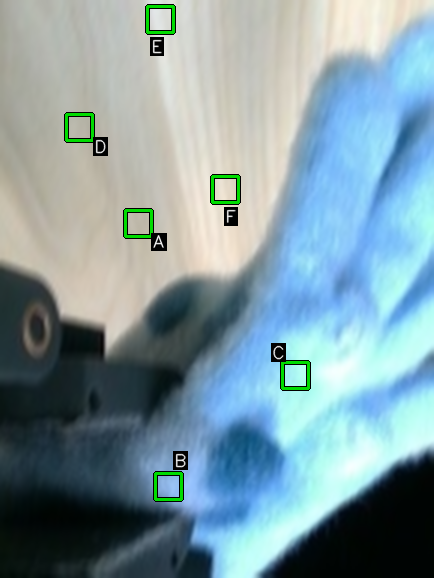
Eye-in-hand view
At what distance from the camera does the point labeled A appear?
about 11.9 in
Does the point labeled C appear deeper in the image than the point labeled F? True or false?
false
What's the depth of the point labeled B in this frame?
about 3.7 in
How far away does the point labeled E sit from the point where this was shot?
about 9.6 in
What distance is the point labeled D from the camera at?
about 10.0 in
